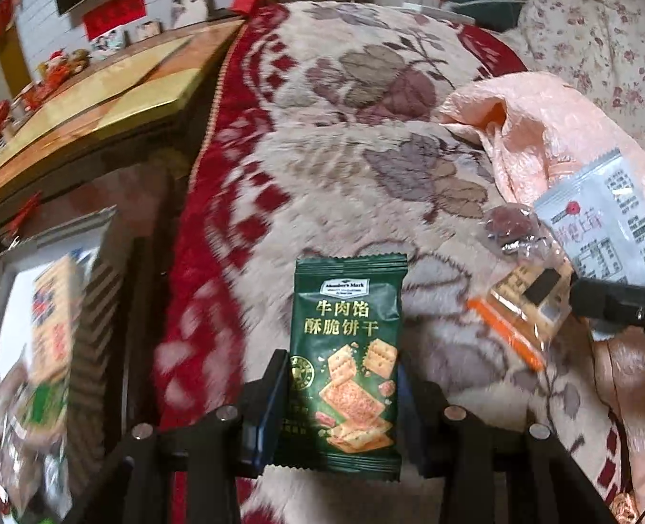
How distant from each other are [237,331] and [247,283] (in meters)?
0.036

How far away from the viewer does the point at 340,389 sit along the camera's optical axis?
10.2 cm

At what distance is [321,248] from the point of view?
0.207 metres

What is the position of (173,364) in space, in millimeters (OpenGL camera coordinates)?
(-98, -65, -165)

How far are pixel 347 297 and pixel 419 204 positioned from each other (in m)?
0.150

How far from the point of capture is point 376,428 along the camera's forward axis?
0.092 meters

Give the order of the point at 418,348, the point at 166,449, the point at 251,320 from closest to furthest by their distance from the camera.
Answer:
the point at 166,449
the point at 418,348
the point at 251,320

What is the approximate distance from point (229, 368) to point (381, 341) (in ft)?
0.318

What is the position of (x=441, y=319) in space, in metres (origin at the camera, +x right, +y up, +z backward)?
(0.076, -0.036, -0.174)

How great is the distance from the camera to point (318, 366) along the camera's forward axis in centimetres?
10.9

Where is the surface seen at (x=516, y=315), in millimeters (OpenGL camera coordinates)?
(123, -32, -154)

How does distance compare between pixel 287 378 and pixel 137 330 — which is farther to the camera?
pixel 137 330

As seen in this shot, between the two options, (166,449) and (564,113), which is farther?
(564,113)

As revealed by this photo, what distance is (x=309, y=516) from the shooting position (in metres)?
0.113

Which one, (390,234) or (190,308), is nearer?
(190,308)

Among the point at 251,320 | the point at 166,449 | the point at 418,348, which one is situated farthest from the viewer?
the point at 251,320

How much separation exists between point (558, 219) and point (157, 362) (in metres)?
0.255

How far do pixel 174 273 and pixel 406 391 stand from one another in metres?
0.196

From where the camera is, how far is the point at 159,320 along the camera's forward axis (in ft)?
0.627

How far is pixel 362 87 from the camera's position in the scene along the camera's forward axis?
0.331 metres

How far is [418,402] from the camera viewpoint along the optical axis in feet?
0.260

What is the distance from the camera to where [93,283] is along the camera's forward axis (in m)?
0.147

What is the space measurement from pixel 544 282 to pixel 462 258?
0.227 ft
